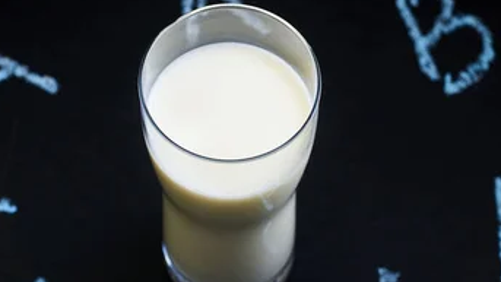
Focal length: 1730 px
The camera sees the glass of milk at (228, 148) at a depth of 77 cm.
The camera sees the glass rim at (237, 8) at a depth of 78 cm.
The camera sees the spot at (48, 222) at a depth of 86 cm.
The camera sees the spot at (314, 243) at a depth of 85 cm.
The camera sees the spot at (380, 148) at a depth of 87 cm.
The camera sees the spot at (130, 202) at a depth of 86 cm.
